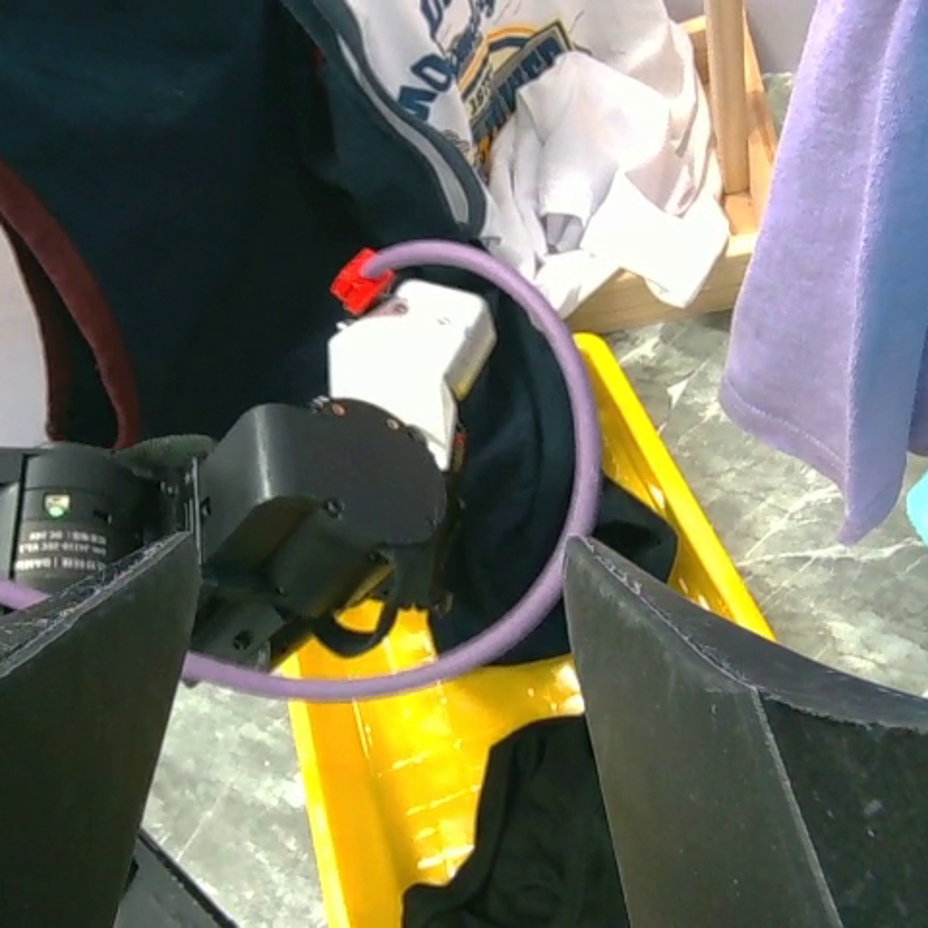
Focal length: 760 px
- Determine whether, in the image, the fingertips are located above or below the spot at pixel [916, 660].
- Above.
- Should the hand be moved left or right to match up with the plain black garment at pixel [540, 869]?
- Right!
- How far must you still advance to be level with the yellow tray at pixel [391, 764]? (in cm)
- Roughly 6.7 centimetres.
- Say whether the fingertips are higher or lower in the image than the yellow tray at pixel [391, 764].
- Higher.
